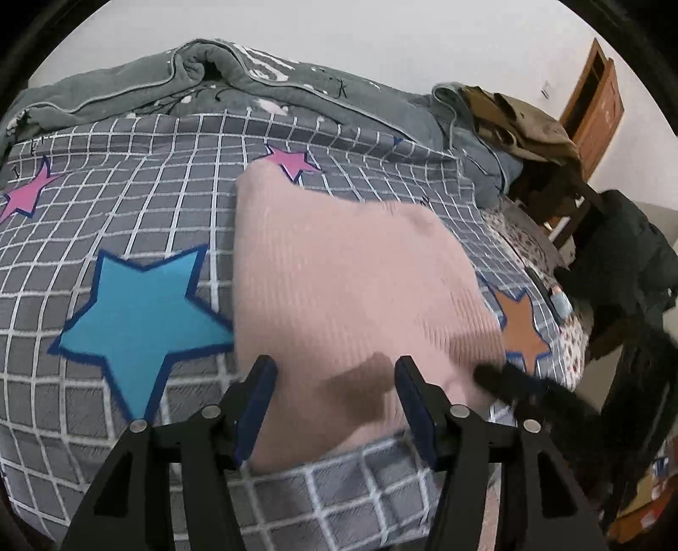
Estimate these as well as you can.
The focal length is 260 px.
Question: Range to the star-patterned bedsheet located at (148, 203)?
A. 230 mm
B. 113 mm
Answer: A

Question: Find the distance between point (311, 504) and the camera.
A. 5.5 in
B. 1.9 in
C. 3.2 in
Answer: A

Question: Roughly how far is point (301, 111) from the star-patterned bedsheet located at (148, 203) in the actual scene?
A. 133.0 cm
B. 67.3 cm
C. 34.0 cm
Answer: C

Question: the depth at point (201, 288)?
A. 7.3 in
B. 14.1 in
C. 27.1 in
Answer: A

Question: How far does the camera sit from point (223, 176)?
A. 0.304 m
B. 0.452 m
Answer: A

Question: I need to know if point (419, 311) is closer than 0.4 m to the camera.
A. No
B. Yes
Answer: B

